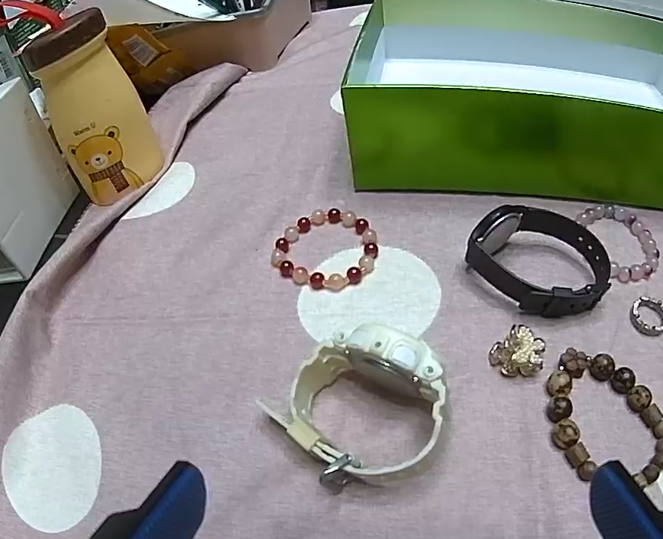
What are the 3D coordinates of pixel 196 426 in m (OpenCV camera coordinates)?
(-0.064, 0.070, 0.202)

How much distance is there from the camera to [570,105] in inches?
8.50

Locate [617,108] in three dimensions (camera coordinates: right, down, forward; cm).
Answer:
(14.9, -9.3, 20.8)

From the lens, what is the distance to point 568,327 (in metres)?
0.207

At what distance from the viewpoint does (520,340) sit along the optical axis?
0.192 m

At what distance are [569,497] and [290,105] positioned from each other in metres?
0.350

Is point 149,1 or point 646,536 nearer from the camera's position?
point 646,536

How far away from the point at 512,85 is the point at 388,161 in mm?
176

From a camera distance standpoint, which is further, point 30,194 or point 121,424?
point 30,194

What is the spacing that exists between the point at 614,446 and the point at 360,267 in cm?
15.3

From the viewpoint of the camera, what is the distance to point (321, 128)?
35.0 cm

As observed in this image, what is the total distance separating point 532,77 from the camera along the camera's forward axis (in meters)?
0.369

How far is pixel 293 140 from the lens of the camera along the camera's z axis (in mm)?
344

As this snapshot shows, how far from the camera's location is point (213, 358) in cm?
22.6

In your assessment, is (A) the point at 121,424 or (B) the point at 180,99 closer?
(A) the point at 121,424

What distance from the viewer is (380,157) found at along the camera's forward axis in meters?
0.270

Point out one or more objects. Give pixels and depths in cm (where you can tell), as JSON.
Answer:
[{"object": "red bead bracelet", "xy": [328, 250]}, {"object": "black watch", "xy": [538, 258], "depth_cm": 23.8}, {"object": "cream watch", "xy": [370, 403], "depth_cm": 19.7}, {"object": "open green box", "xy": [557, 147], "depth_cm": 23.8}, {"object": "gold flower brooch", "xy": [516, 349], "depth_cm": 19.0}, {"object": "bear bottle", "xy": [98, 112], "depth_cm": 28.5}]

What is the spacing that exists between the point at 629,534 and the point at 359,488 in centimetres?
11.8
